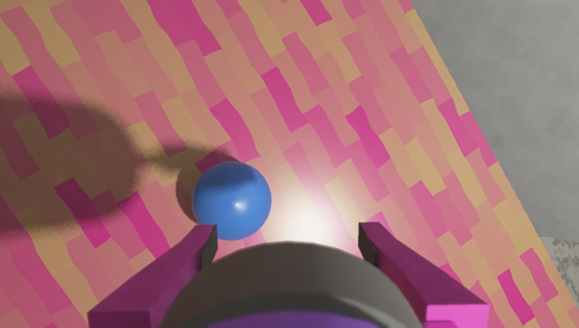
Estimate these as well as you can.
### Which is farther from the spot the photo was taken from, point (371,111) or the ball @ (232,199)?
Of point (371,111) and the ball @ (232,199), the one with the larger depth is point (371,111).

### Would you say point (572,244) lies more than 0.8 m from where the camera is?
Yes.

